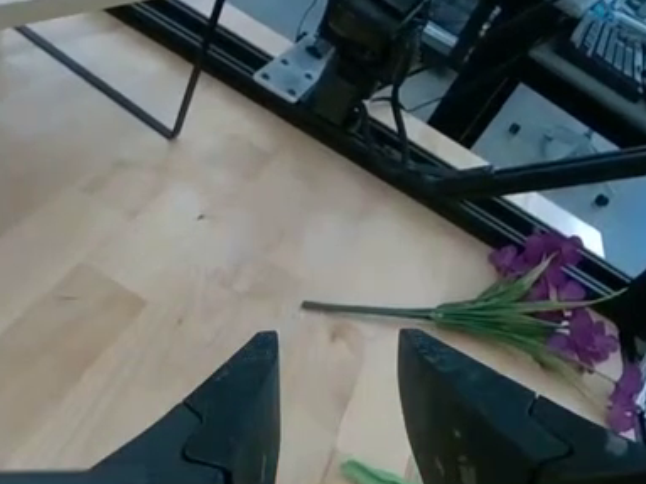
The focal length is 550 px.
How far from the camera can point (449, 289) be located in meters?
0.476

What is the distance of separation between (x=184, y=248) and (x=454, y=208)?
0.290 m

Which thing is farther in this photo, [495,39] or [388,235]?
[495,39]

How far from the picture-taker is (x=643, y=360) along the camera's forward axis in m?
0.505

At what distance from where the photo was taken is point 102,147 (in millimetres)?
405

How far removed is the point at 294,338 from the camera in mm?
362

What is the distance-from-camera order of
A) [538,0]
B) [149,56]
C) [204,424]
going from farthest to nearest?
1. [538,0]
2. [149,56]
3. [204,424]

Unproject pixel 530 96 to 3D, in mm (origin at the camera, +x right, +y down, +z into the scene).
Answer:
(363, -255, 991)

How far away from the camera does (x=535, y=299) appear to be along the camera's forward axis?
481mm

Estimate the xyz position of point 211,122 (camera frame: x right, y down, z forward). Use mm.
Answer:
(-102, -109, 492)

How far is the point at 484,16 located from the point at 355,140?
0.572m

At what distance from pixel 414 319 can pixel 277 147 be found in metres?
0.204

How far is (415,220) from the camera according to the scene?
0.531m

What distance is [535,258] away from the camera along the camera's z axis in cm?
50.6

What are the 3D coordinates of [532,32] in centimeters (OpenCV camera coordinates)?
(35.4, -35.6, 95.7)

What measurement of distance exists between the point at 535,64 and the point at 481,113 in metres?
0.140

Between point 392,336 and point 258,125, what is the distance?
0.244 m

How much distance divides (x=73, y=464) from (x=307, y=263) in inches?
8.61

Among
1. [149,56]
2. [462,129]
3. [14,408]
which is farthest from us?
[462,129]

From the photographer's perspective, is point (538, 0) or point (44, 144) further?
point (538, 0)

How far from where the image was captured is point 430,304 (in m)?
0.451

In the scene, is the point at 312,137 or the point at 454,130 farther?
the point at 454,130

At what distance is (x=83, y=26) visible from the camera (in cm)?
50.8
